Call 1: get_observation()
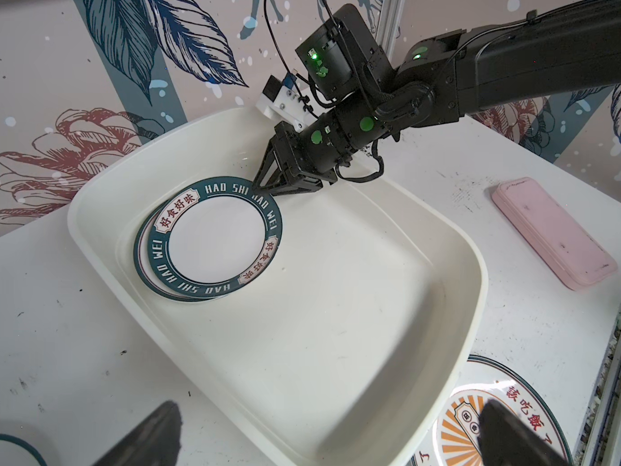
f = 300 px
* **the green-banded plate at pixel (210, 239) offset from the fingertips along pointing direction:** 33cm.
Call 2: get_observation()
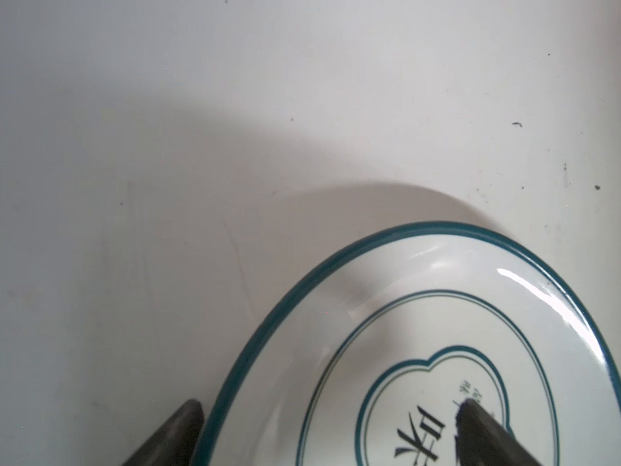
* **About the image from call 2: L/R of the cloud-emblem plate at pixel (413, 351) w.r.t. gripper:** Right.
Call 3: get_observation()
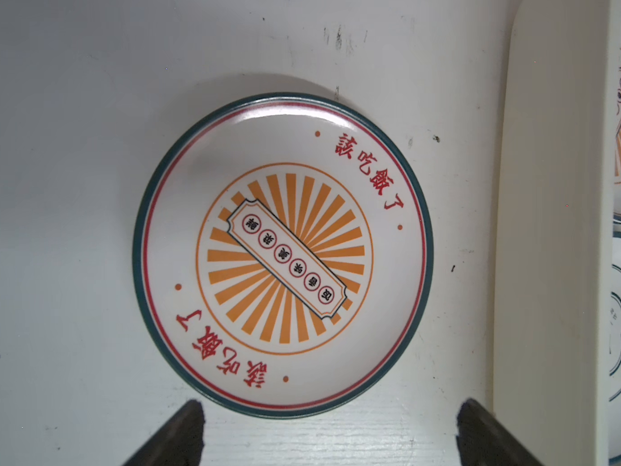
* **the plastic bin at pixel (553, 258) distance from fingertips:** 17cm.
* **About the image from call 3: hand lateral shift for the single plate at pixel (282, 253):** Left 3cm.
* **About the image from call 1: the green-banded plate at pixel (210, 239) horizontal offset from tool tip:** Left 17cm.
